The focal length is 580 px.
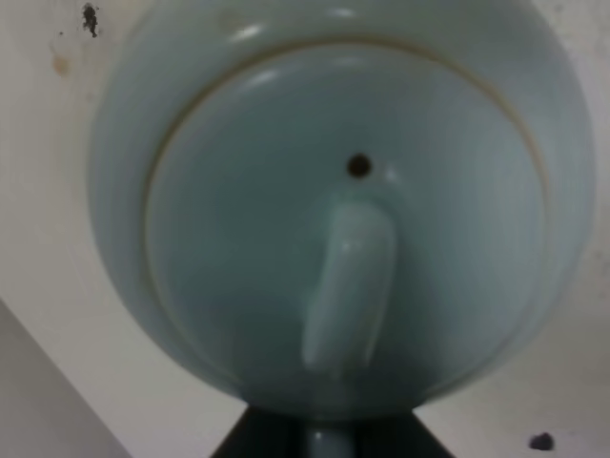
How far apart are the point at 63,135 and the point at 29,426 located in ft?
0.751

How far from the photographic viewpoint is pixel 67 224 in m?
0.310

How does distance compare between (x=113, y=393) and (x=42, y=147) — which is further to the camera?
(x=113, y=393)

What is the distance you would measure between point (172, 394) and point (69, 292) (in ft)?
0.286

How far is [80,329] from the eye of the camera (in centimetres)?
36.0

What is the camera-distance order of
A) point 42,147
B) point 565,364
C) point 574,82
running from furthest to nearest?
point 42,147
point 565,364
point 574,82

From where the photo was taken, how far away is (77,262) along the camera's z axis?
0.324 meters

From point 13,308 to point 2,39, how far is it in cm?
19.0

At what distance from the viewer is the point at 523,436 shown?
0.256 m

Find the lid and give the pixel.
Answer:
(238, 239)

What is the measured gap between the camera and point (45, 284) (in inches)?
13.76

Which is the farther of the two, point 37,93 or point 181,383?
point 181,383

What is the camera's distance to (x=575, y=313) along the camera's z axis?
0.215 meters

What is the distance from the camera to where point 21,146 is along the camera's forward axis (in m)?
0.292

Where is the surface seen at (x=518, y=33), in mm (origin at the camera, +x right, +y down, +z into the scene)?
(62, -59, 172)

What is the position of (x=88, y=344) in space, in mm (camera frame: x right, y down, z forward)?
(-139, 70, 366)

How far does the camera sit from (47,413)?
410mm

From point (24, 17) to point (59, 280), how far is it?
0.500 feet
